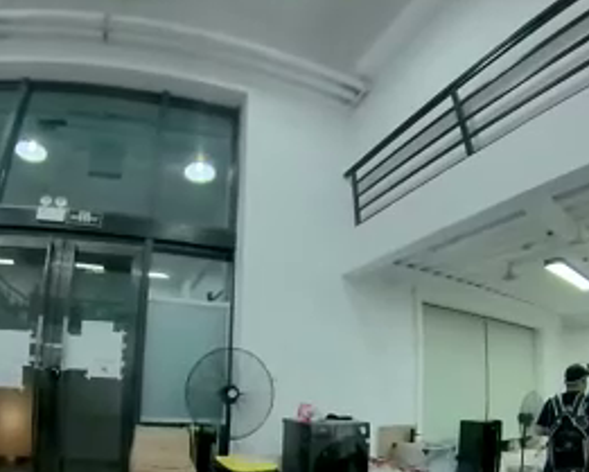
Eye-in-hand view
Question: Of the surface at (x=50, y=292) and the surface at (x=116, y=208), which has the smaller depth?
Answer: The surface at (x=50, y=292)

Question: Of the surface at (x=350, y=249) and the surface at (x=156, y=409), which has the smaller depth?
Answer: The surface at (x=156, y=409)

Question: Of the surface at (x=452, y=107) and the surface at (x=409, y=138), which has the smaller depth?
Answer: The surface at (x=452, y=107)

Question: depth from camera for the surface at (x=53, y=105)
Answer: 3.89 meters

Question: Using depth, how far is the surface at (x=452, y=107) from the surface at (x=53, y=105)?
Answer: 4.51 meters

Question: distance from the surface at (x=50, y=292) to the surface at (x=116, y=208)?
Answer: 1.21 meters

